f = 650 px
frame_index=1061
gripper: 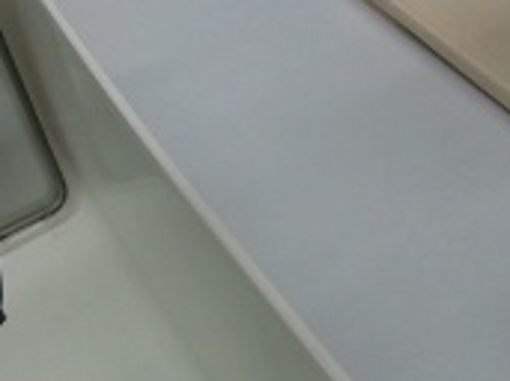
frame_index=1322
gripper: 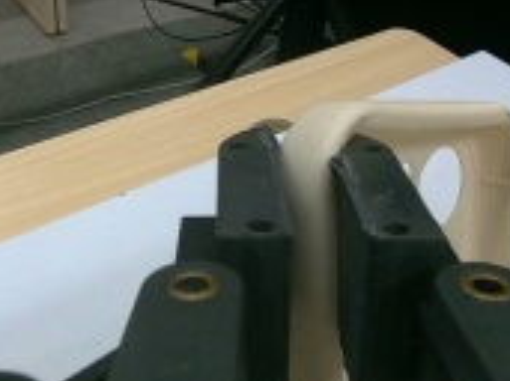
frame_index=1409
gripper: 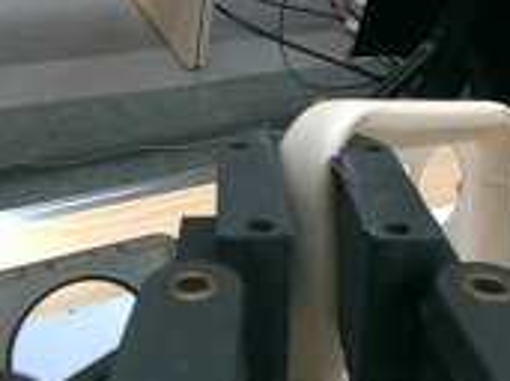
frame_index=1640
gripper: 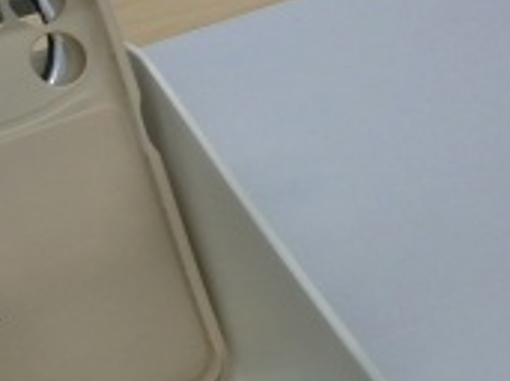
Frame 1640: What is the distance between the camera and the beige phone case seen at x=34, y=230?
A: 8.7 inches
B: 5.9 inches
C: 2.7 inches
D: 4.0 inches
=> A
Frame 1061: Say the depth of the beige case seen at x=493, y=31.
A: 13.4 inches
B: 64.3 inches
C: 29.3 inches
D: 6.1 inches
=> A
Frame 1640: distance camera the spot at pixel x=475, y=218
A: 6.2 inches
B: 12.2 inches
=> B
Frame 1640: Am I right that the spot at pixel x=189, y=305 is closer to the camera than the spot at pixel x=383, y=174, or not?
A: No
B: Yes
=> B
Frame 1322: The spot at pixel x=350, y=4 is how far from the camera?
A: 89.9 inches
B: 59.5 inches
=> B
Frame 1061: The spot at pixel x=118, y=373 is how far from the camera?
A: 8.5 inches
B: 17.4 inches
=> A
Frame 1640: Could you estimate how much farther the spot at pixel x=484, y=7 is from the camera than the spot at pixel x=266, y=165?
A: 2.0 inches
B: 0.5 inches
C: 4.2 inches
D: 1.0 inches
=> C
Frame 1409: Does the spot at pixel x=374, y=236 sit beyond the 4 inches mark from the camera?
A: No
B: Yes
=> A
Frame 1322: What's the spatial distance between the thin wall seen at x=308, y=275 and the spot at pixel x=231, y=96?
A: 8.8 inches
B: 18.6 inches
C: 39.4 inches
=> B
